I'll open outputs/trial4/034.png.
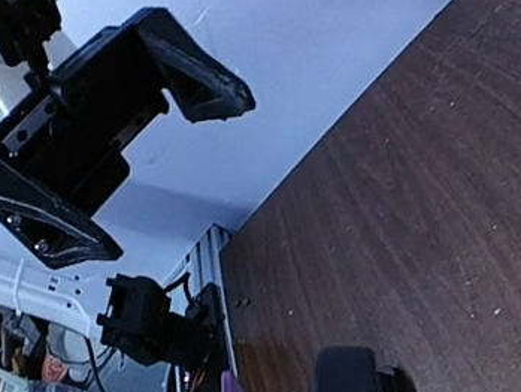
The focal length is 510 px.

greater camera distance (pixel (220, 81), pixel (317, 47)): pixel (317, 47)
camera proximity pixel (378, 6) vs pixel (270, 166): pixel (378, 6)
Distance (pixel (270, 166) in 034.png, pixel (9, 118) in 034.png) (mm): 525
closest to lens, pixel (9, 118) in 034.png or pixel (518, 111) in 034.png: pixel (9, 118) in 034.png
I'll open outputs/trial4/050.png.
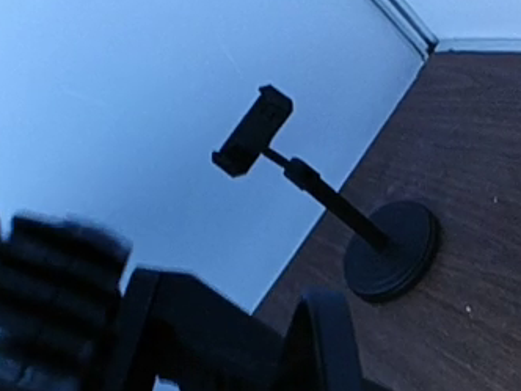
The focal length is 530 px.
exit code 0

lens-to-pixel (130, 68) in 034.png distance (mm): 261
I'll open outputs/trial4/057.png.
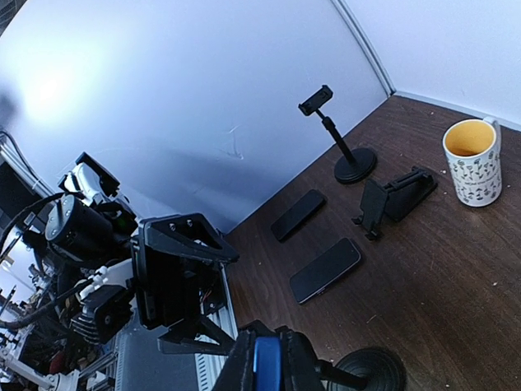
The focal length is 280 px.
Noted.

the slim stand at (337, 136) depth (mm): 603
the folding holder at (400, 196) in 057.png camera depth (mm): 495
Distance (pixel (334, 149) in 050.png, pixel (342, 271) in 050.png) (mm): 209
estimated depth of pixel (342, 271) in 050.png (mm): 572
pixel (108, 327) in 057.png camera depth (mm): 180
